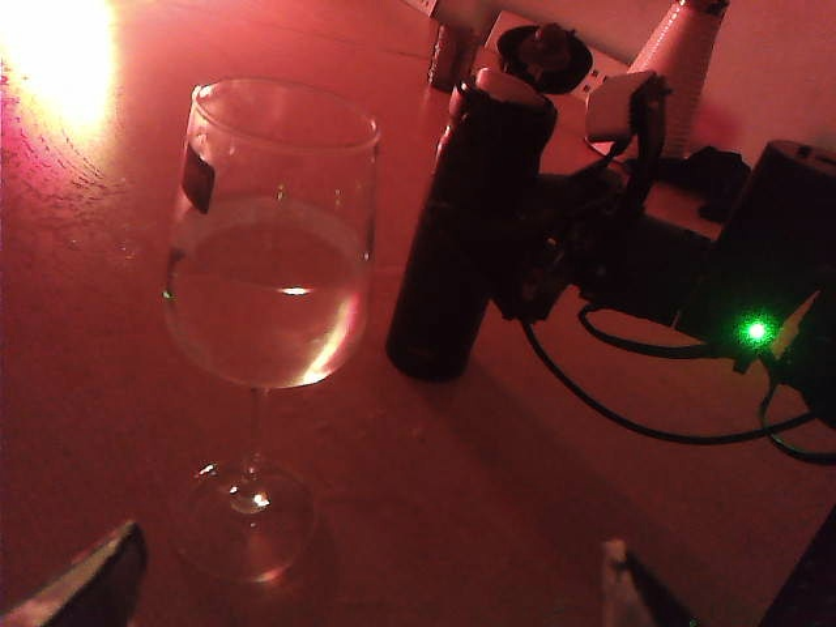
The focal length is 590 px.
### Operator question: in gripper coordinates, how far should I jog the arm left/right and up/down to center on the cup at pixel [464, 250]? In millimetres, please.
29 millimeters right, 66 millimeters down

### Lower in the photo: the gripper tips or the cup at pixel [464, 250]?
the gripper tips

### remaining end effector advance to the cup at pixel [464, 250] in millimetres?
282 millimeters

